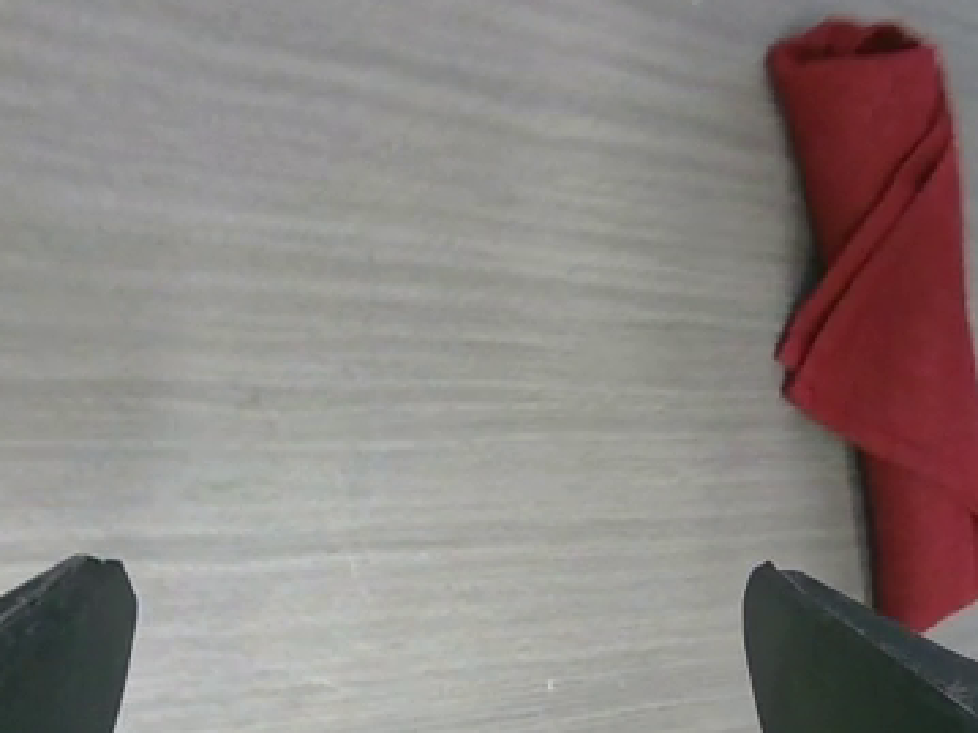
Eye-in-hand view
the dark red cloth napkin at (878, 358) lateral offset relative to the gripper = 17.9 centimetres to the right.
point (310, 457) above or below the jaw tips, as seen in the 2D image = Above.
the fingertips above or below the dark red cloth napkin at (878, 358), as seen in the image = Below.
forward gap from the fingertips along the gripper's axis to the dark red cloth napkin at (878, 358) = 23.0 centimetres.
